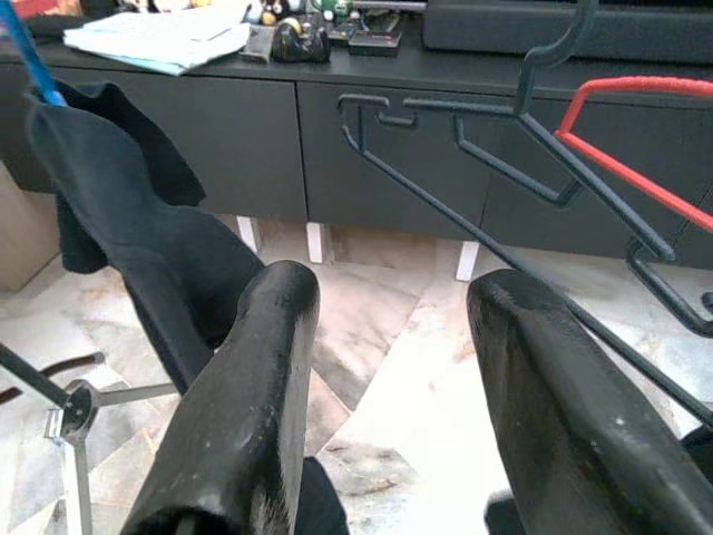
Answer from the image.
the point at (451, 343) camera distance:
103.8 centimetres
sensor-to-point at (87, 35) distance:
87.4 centimetres
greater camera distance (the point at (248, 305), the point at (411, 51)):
the point at (411, 51)
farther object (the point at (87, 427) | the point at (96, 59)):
the point at (96, 59)
